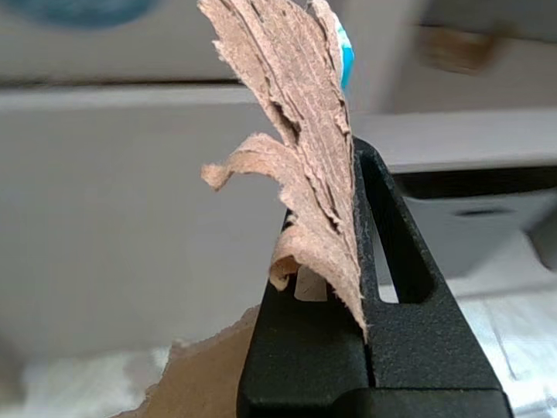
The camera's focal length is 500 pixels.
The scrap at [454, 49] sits 61.1cm from the camera.
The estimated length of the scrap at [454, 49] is 10.2cm.
